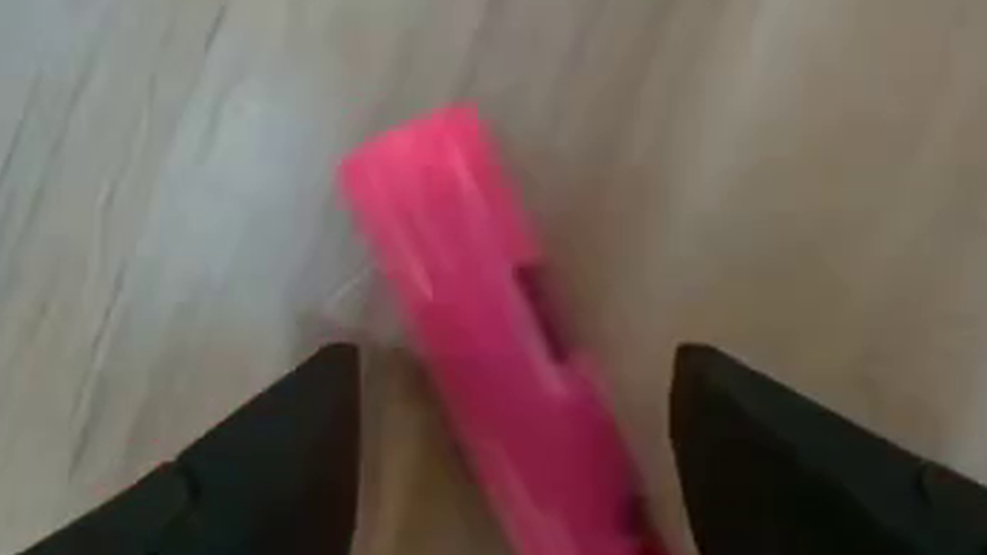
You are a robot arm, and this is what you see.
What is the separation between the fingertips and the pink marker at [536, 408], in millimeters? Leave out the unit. 7
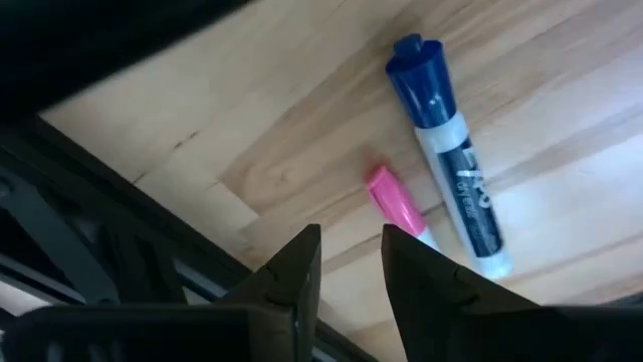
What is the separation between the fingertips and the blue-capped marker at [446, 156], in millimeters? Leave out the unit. 44
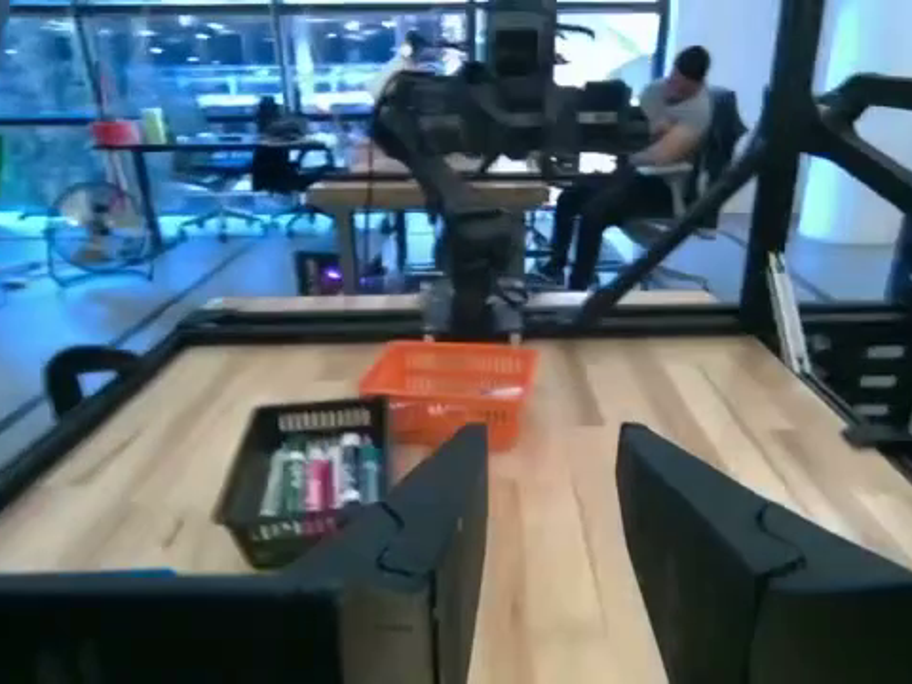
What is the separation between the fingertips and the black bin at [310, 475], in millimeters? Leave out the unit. 413
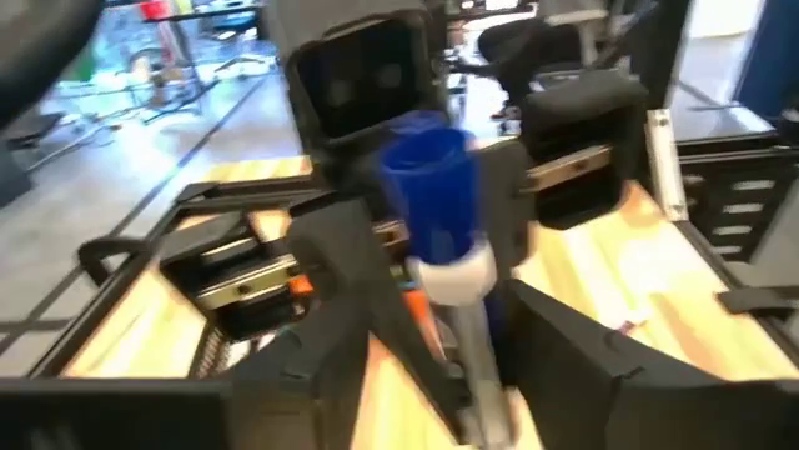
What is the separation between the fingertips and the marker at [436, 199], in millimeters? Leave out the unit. 38
